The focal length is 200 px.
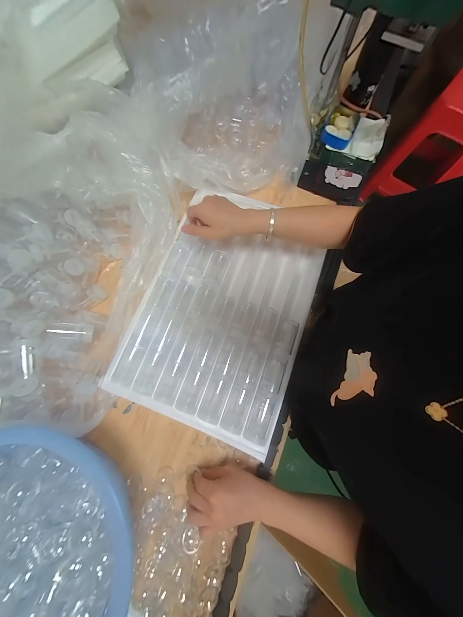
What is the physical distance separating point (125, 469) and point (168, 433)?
0.306ft

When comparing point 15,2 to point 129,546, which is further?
point 15,2

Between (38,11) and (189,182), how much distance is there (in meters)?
0.370

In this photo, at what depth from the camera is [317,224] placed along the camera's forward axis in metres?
0.358

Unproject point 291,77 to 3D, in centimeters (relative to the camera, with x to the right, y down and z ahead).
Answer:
(15.0, -58.0, 51.0)

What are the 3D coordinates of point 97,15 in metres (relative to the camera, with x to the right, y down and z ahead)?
(-0.242, -0.531, 0.368)

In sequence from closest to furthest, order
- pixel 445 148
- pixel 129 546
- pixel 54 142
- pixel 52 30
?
pixel 129 546 → pixel 54 142 → pixel 52 30 → pixel 445 148

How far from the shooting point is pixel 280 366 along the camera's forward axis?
1.231 ft

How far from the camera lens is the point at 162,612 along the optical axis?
319mm

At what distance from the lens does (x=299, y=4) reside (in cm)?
42.6

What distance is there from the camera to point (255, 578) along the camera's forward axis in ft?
2.276

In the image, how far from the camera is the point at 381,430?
0.955ft

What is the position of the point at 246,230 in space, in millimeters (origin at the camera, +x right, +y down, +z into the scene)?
(26, -141, 367)

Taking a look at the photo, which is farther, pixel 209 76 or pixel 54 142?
pixel 209 76

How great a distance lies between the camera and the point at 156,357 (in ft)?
1.268

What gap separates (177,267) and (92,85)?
290mm

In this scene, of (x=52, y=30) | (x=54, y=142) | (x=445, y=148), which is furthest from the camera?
(x=445, y=148)

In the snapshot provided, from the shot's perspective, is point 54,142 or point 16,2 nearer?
point 54,142

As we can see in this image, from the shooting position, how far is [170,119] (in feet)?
1.358

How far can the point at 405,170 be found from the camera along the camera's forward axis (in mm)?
1184

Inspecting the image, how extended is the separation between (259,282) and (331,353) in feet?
0.635

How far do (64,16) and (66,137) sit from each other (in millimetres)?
246

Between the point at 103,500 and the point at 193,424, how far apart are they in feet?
0.498
